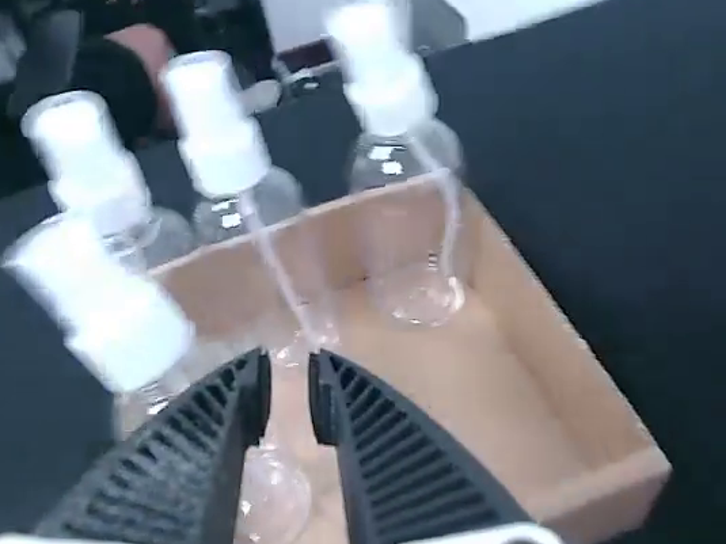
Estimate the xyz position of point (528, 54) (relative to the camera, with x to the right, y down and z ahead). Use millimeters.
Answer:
(99, -130, 372)

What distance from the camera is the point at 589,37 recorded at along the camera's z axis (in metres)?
0.37

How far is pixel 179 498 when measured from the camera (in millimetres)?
87

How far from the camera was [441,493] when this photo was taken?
9.0 centimetres

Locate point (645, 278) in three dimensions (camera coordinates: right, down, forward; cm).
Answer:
(12.0, 0.3, 26.9)

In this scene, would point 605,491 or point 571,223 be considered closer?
point 605,491

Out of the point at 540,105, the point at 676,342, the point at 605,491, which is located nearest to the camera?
the point at 605,491

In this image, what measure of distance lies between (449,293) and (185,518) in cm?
20.7

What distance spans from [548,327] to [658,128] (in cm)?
15.1

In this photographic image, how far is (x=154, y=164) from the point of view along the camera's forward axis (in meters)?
0.37

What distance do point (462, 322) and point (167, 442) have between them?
0.19 meters

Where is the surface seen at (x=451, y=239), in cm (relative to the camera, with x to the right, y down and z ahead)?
(3.7, -1.4, 26.3)

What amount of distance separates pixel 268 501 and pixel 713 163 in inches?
9.96

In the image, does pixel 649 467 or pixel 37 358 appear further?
pixel 37 358

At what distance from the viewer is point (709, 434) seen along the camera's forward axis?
0.737 ft

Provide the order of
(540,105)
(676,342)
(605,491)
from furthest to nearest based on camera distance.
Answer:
(540,105), (676,342), (605,491)

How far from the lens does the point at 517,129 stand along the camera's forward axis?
0.34 m

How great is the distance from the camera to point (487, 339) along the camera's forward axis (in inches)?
10.55

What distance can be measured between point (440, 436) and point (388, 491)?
0.049 feet

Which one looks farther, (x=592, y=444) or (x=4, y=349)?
(x=4, y=349)

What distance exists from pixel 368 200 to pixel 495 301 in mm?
74

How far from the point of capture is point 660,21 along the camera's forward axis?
0.37 m

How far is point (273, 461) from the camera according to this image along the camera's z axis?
24.1 centimetres
